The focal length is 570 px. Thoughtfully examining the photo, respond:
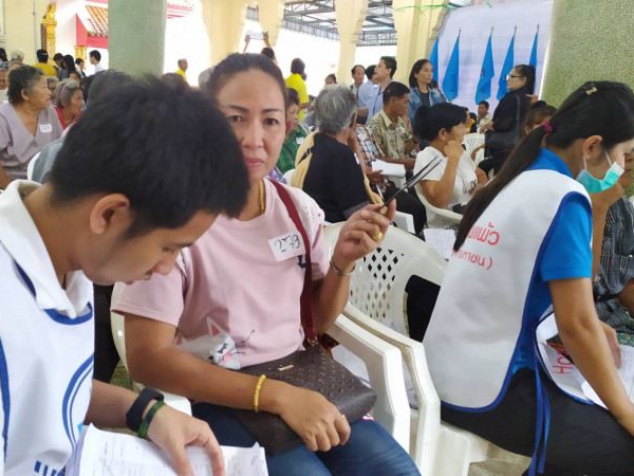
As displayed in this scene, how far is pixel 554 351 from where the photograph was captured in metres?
1.62

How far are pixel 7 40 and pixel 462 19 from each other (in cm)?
943

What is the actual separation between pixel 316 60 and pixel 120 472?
74.8 ft

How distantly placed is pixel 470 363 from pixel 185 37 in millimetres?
18117

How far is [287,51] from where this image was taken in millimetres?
21554

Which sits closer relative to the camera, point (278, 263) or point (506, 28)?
point (278, 263)

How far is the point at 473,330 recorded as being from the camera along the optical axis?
156cm

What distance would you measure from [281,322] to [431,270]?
91 cm

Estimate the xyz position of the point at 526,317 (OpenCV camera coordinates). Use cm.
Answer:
(53, 20, 150)

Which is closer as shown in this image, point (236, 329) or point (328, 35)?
point (236, 329)

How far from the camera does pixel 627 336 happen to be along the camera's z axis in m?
2.03

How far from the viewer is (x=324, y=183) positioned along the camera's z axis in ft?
9.46

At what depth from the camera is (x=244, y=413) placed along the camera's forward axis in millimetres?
1227

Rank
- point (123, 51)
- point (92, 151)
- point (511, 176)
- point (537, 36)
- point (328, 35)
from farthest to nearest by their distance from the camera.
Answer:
point (328, 35) → point (537, 36) → point (123, 51) → point (511, 176) → point (92, 151)

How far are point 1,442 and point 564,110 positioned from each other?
1.66 metres

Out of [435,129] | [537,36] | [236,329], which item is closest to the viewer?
[236,329]

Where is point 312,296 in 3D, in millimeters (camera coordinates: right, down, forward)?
(-14, 161, 1569)

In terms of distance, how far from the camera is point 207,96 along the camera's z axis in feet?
2.64

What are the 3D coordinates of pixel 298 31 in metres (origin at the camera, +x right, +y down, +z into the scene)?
(-0.88, -9.64, 26.63)

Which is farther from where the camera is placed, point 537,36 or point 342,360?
point 537,36

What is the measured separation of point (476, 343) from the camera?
156 centimetres

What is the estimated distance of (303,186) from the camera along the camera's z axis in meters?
2.95

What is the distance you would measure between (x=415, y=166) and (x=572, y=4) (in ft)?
4.18
